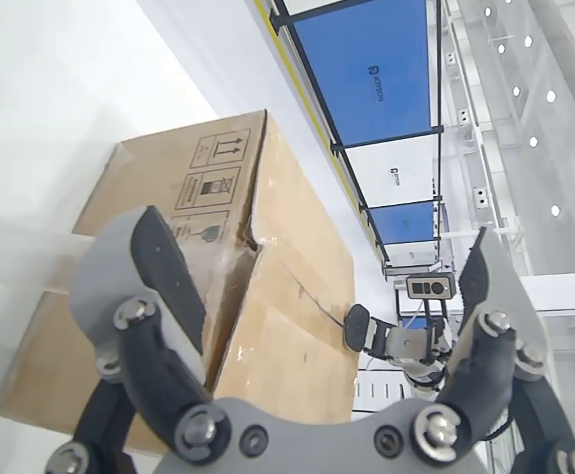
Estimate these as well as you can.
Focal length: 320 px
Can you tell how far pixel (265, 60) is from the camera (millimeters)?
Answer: roughly 1979 millimeters
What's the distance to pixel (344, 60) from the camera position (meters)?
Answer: roughly 2.290 meters
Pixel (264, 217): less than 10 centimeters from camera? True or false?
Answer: false
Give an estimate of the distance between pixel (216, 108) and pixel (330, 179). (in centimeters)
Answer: roughly 169.5 centimeters
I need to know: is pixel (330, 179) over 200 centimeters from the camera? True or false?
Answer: true
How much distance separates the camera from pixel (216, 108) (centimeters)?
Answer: roughly 151.7 centimeters
